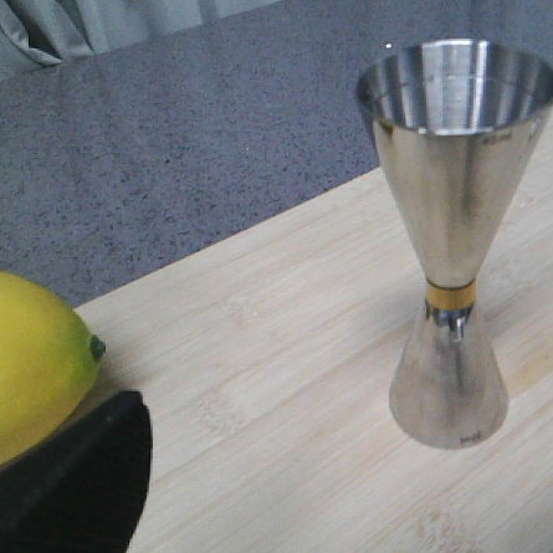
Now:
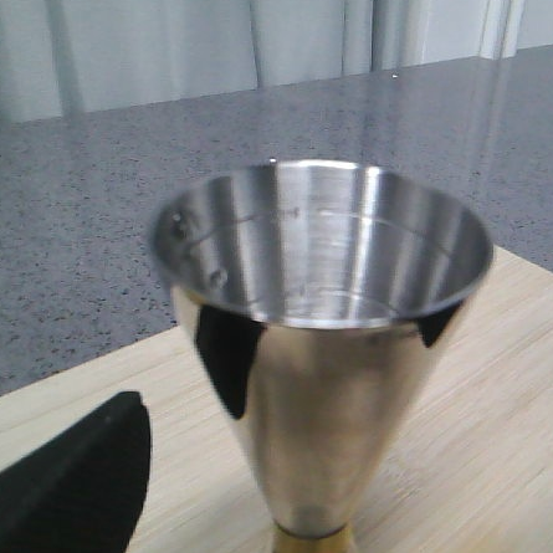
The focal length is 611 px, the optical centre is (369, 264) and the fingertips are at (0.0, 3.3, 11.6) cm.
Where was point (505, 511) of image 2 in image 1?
out of view
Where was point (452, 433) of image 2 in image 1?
out of view
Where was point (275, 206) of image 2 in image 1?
[421, 75]
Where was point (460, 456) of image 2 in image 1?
out of view
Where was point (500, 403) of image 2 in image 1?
out of view
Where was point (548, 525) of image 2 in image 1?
out of view
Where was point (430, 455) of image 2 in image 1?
[535, 273]
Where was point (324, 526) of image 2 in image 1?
[458, 279]
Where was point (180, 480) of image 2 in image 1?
[351, 290]
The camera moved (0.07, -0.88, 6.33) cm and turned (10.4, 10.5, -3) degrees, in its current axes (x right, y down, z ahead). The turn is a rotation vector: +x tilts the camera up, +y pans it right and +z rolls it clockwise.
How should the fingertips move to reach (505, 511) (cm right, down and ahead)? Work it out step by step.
In image 1: out of view, so can't triangulate
Estimated depth ≈ 18.6 cm
Right of the camera = (x − centre x) × depth ÷ focal length = (505 − 369) × 18.6 ÷ 611 = 4.1 cm
Down from the camera = (y − centre y) × depth ÷ focal length = (511 − 264) × 18.6 ÷ 611 = 7.5 cm
Offset = (right, down, depth) − fingertips = (4.1, 7.5, 18.6) − (0.0, 3.3, 11.6) = (4.1, 4.2, 7.0) cm
Between the fingers? no
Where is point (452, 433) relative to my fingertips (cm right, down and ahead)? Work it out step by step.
In image 1: out of view, so can't triangulate
Estimated depth ≈ 21.2 cm
Right of the camera = (x − centre x) × depth ÷ focal length = (452 − 369) × 21.2 ÷ 611 = 2.9 cm
Down from the camera = (y − centre y) × depth ÷ focal length = (433 − 264) × 21.2 ÷ 611 = 5.9 cm
Offset = (right, down, depth) − fingertips = (2.9, 5.9, 21.2) − (0.0, 3.3, 11.6) = (2.9, 2.6, 9.6) cm
Between the fingers? no
